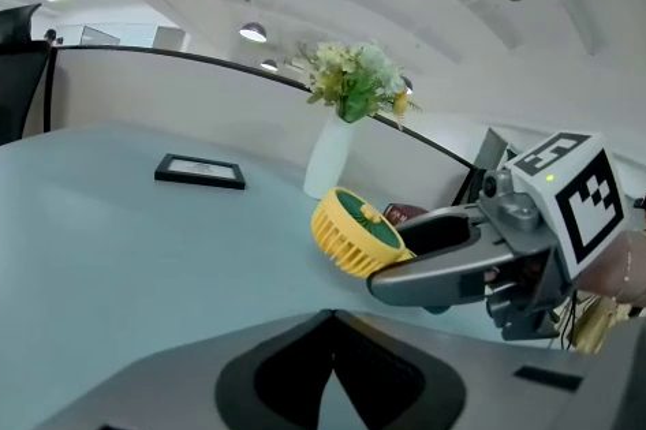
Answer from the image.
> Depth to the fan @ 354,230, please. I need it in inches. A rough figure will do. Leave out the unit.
5
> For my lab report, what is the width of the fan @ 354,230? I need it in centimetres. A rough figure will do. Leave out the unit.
7
